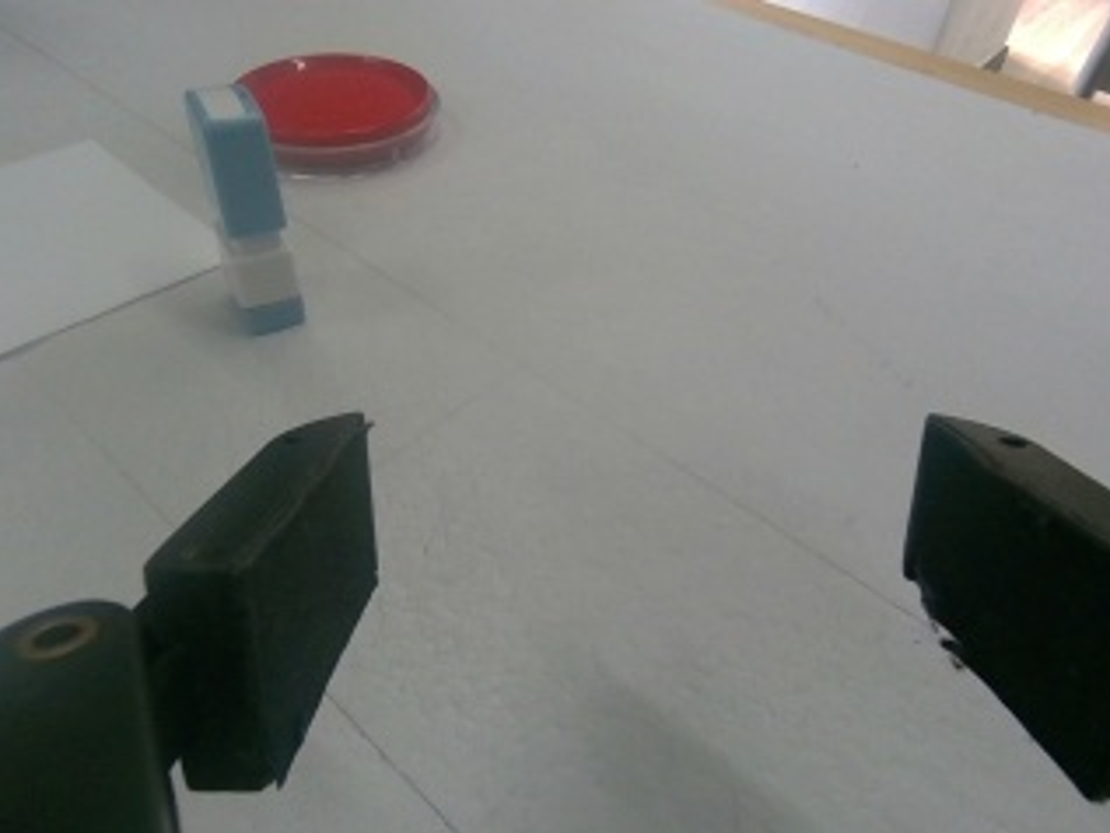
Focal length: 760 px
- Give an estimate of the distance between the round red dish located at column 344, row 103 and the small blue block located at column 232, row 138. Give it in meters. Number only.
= 0.127
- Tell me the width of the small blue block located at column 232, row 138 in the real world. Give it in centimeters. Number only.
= 1.6
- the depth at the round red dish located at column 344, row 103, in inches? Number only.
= 11.3
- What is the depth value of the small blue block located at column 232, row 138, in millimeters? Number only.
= 174
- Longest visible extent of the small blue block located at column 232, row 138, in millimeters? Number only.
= 34
